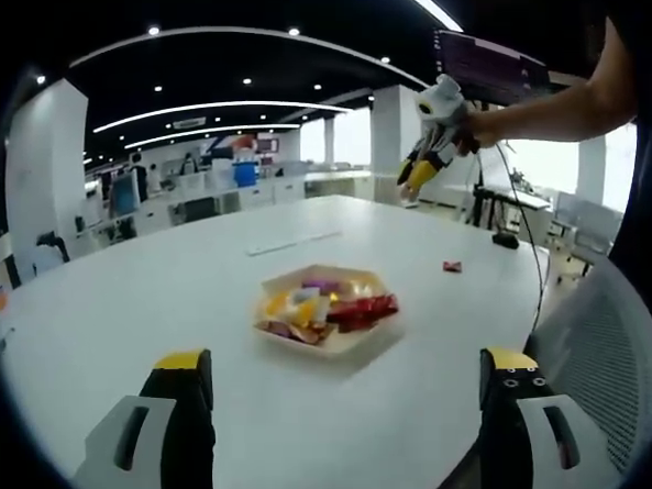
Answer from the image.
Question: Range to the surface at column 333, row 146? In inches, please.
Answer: Its depth is about 216.4 in.

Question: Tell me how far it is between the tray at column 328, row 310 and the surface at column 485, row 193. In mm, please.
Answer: Looks like 826 mm.

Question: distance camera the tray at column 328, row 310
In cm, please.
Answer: Close to 32.7 cm.

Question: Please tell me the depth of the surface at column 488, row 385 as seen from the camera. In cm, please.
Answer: It's roughly 6.4 cm from the lens.

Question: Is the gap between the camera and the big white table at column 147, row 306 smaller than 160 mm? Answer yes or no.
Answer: no

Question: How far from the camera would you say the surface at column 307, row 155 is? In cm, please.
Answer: Around 553.1 cm.

